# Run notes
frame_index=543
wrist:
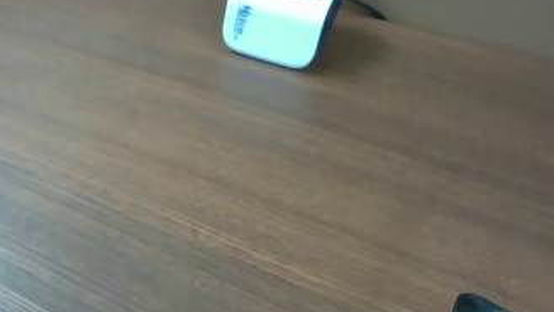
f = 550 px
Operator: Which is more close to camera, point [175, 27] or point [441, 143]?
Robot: point [441, 143]
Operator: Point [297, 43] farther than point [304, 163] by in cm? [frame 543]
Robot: 8.6
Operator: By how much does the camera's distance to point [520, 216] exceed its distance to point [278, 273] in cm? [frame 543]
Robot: 7.7
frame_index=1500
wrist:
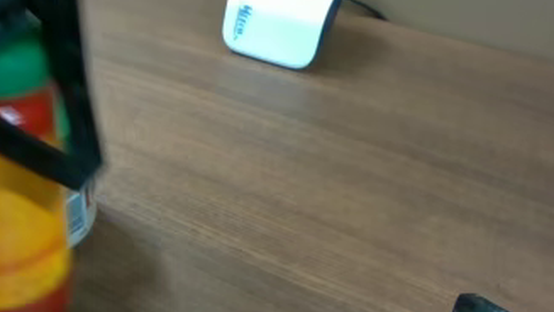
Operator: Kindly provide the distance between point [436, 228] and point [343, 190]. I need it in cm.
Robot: 6.1
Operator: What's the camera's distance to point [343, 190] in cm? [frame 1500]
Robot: 38.7
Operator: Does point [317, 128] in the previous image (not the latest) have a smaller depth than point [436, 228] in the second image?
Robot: No
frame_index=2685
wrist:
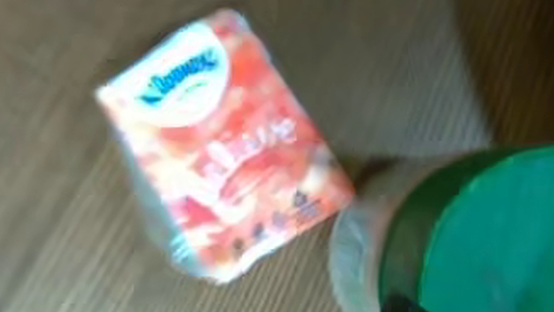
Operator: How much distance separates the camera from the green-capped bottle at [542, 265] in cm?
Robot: 12.2
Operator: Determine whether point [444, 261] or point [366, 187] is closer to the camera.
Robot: point [444, 261]
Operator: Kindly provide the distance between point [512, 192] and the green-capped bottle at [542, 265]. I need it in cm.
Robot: 1.7
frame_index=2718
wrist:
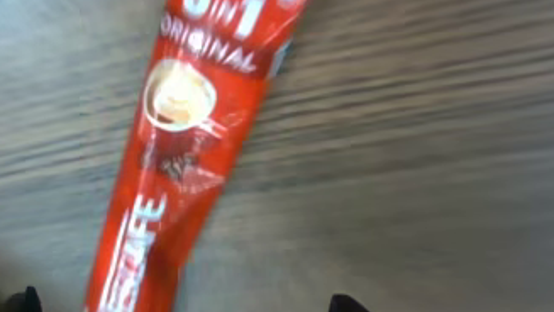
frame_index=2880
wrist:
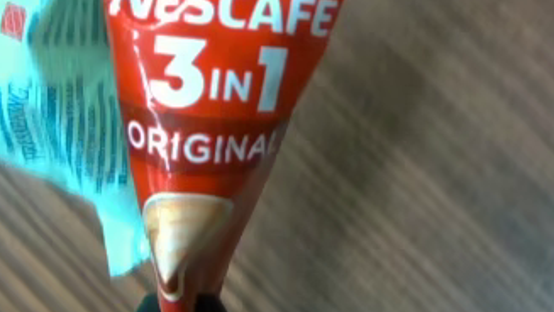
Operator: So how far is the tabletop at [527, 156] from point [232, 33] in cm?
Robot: 7.9
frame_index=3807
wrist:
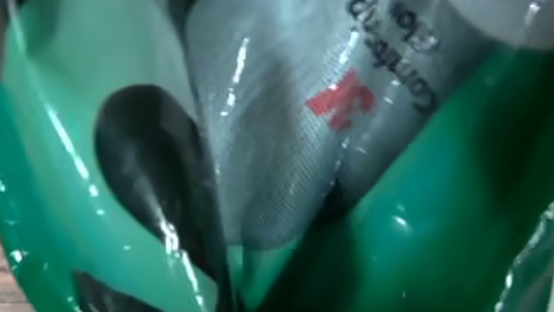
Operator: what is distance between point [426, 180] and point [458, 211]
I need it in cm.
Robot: 0.7
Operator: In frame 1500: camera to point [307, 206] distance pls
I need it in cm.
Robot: 36.8
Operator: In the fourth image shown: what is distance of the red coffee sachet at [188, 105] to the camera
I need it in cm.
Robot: 12.4
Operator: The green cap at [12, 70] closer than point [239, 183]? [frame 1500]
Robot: Yes
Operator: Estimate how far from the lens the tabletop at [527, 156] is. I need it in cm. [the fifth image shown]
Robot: 12.1
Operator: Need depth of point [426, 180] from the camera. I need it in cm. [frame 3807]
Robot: 8.9
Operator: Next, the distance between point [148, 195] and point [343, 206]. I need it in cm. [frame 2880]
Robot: 6.4
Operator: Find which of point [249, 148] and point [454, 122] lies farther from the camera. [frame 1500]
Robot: point [454, 122]
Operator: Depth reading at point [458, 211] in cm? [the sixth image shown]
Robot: 8.9
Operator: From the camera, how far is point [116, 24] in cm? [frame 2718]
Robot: 13.0
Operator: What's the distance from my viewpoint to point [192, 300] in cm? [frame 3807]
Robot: 6.9
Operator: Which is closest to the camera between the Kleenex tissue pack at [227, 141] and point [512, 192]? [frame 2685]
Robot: point [512, 192]
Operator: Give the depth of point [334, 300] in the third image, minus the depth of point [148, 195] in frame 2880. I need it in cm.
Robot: 13.3
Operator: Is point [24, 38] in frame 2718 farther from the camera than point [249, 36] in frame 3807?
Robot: Yes
